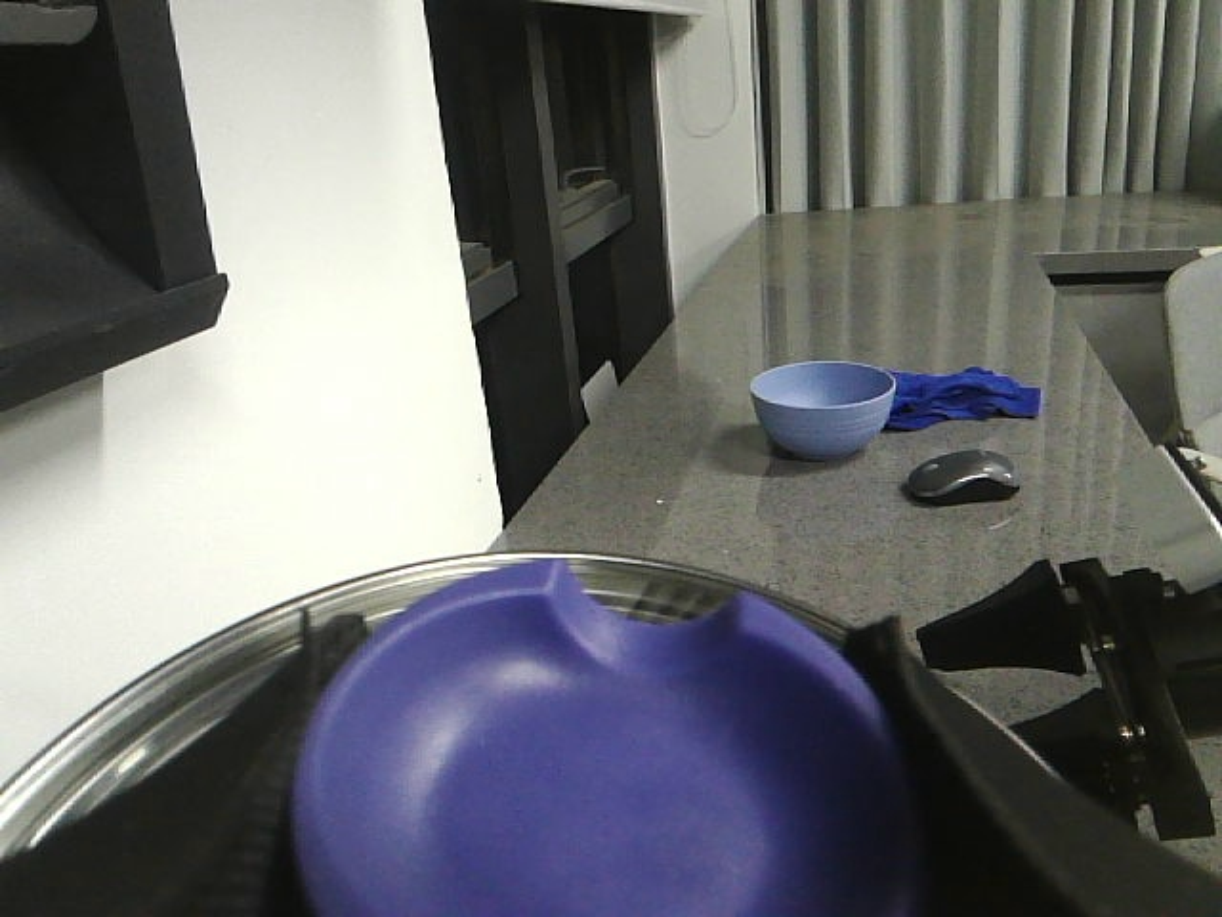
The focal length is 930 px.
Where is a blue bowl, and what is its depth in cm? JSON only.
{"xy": [821, 409], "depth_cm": 89.1}
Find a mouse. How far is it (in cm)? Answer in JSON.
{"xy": [974, 476], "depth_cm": 82.6}
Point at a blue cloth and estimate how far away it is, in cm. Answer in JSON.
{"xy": [978, 392], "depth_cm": 102.0}
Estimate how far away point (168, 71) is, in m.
0.37
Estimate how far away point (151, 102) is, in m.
0.36
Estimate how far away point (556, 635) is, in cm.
9.4
